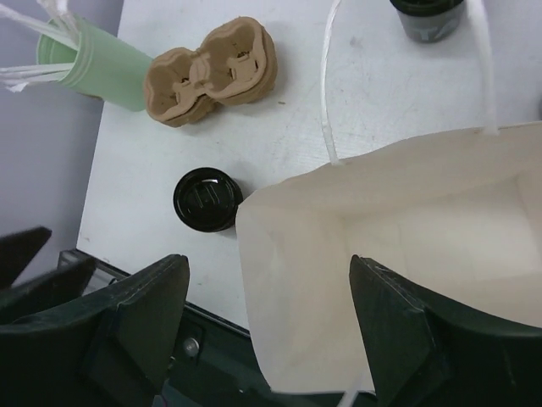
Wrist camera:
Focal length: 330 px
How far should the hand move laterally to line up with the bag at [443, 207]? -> Right: 21.3 centimetres
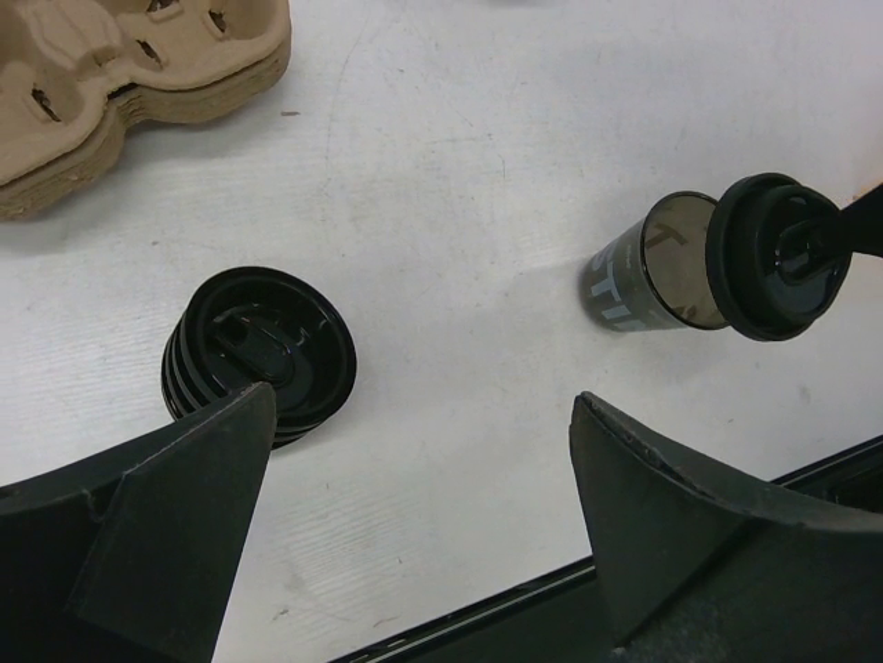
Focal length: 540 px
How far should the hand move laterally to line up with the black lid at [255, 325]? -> Left: 9.1 centimetres
